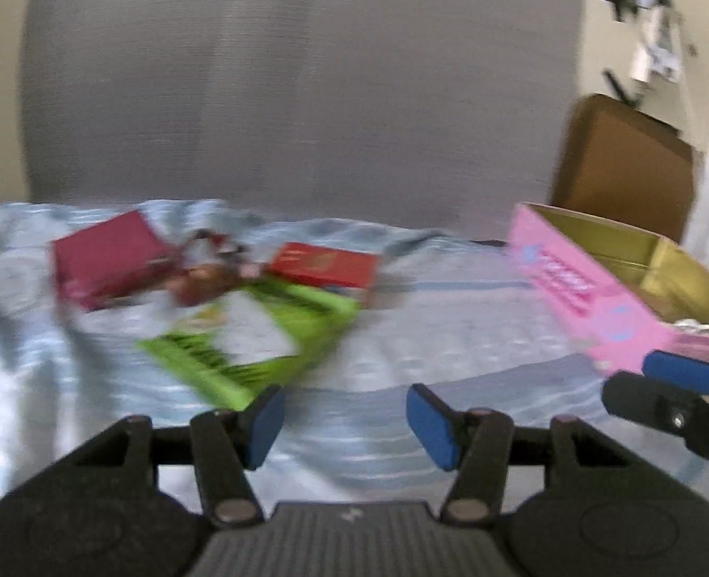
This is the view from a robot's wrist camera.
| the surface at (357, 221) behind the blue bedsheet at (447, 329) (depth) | 16 cm |
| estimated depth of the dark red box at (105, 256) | 27 cm |
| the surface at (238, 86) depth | 41 cm |
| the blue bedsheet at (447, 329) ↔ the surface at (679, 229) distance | 61 cm |
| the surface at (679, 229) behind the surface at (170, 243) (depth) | 19 cm |
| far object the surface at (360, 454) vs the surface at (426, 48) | the surface at (426, 48) |
